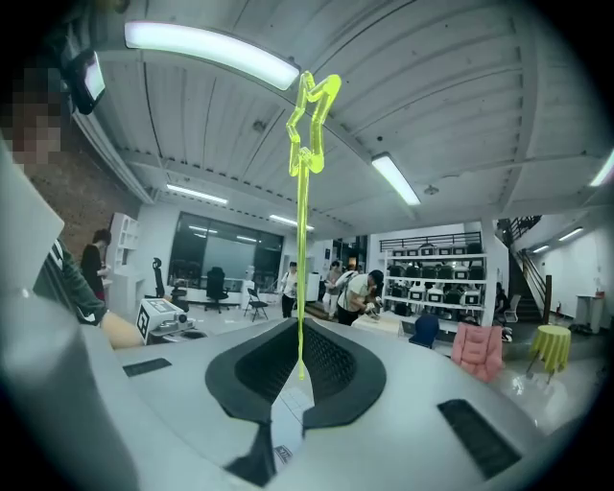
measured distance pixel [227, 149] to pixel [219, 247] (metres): 3.22
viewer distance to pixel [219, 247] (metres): 4.09
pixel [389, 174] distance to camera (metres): 1.35
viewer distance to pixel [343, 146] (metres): 1.25
